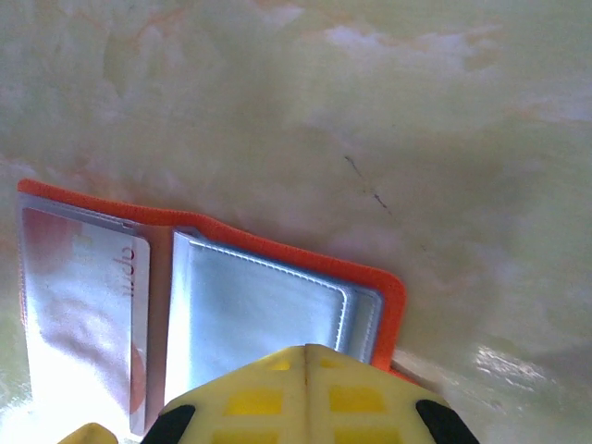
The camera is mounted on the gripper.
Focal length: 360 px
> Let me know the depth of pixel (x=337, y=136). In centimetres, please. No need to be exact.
10 cm.
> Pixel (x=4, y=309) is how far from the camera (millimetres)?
191 mm.
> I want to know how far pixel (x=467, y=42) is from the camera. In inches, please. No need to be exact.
3 in.
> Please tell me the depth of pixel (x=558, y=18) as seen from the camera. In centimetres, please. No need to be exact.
8 cm.
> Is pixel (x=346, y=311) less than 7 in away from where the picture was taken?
Yes.
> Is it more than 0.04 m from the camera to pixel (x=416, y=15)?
Yes.
